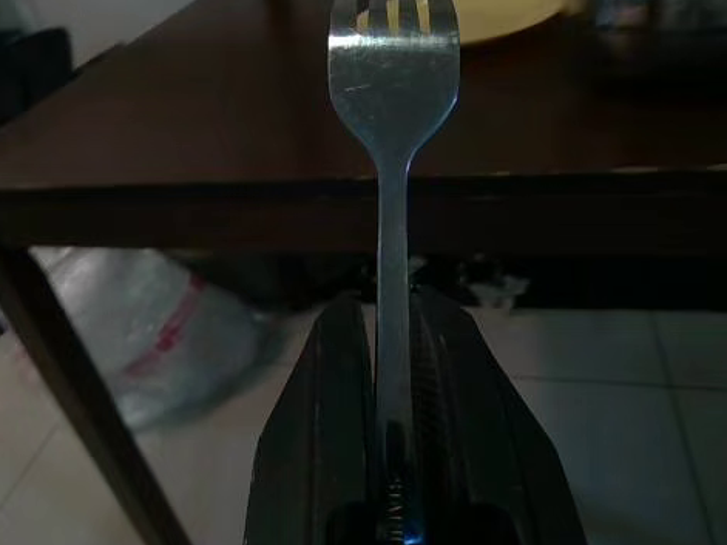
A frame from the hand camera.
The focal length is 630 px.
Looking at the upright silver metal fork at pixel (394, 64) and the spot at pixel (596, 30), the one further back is the spot at pixel (596, 30).
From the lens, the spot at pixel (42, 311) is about 609 mm away.
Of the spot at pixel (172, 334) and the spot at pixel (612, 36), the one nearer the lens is the spot at pixel (612, 36).
